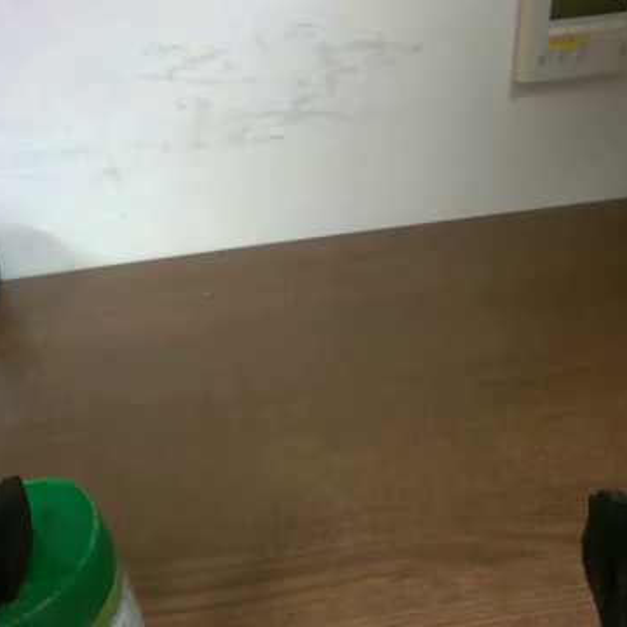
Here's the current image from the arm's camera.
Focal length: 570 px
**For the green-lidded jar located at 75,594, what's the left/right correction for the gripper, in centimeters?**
Left: 7.3 cm.

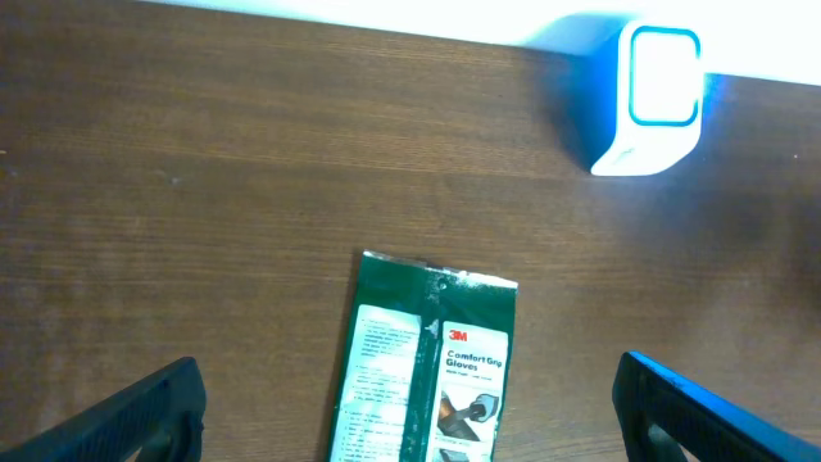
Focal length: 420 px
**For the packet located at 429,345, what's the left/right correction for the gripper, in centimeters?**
Right: 1.4 cm.

